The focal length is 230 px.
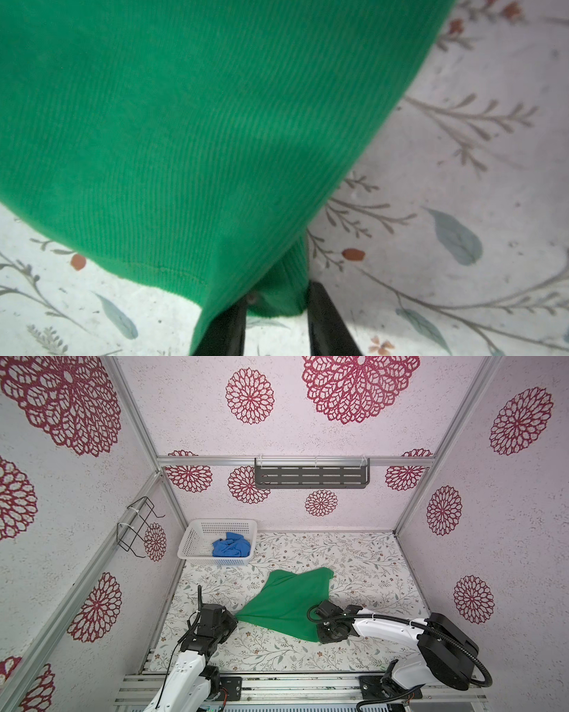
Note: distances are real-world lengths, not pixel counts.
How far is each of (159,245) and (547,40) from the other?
0.14m

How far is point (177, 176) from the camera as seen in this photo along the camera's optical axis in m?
0.08

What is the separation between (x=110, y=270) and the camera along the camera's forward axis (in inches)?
4.14

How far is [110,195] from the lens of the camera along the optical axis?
0.276 feet

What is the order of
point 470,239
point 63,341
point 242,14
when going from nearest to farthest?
point 242,14, point 470,239, point 63,341

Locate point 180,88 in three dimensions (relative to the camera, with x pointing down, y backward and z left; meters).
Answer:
(-0.026, -0.068, 0.032)

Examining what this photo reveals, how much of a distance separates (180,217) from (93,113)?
4.3 cm

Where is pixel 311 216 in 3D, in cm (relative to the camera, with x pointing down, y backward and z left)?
(1.3, -8.5, -0.9)

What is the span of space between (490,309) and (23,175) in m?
0.18

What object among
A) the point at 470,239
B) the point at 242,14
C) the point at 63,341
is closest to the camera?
the point at 242,14

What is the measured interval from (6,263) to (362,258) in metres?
0.17

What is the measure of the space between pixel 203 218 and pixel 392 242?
0.07 meters

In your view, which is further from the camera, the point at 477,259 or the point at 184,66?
the point at 477,259

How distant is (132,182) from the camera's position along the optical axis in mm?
81

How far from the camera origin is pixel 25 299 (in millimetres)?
123

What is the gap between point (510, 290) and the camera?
0.291 feet

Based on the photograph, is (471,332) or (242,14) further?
(471,332)

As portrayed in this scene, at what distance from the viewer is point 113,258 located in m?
0.10

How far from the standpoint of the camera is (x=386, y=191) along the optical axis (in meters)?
0.08

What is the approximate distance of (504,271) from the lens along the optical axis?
0.283ft

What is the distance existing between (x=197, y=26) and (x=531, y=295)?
140mm

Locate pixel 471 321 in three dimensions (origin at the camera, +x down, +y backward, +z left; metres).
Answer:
(0.052, -0.095, -0.072)

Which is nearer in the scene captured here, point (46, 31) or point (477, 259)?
point (46, 31)
